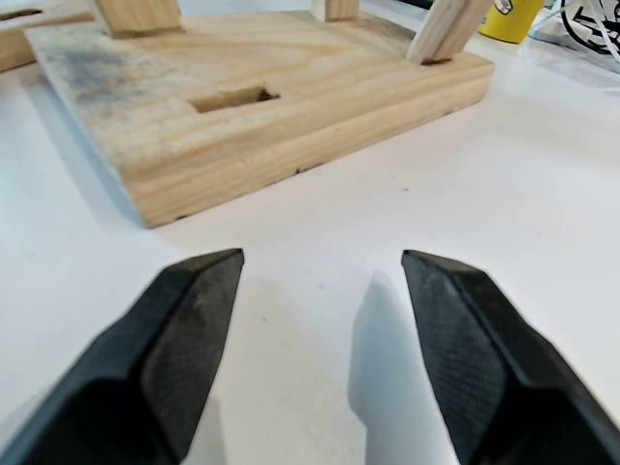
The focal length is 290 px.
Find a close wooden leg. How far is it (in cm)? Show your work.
Position in the image: (126, 18)
Endpoints: (98, 19), (179, 19)
Apparent span = 179 - 98 = 81 px
Physical span ≈ 4.4 cm
Depth = focal length * physical span / apparent span = 290 * 4.4 / 81 = 15.8 cm
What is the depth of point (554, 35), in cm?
44.3
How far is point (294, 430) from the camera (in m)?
0.076
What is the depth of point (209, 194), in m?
0.121
